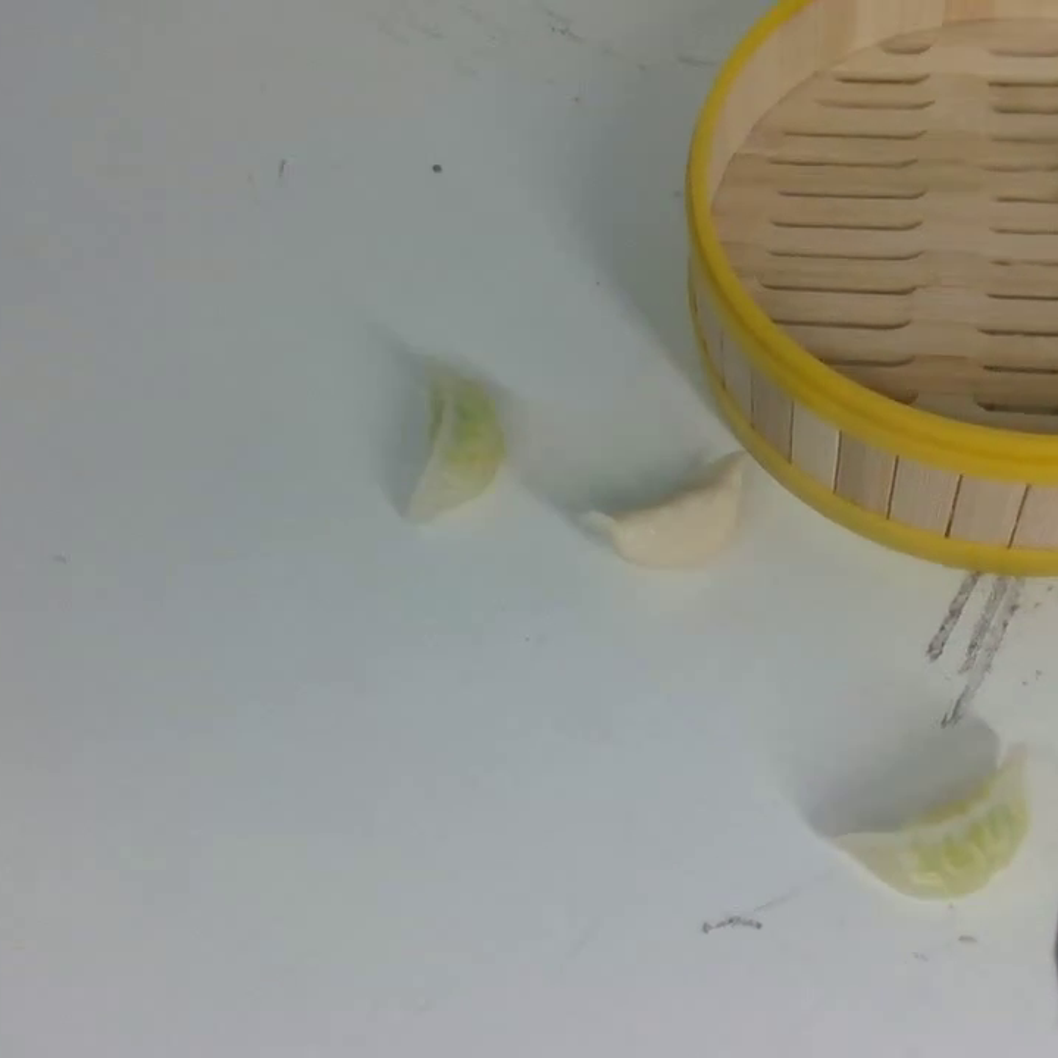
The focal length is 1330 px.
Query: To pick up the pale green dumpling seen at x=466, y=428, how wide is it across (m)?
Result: 0.025 metres
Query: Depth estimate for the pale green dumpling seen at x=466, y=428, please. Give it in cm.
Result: 45.0 centimetres
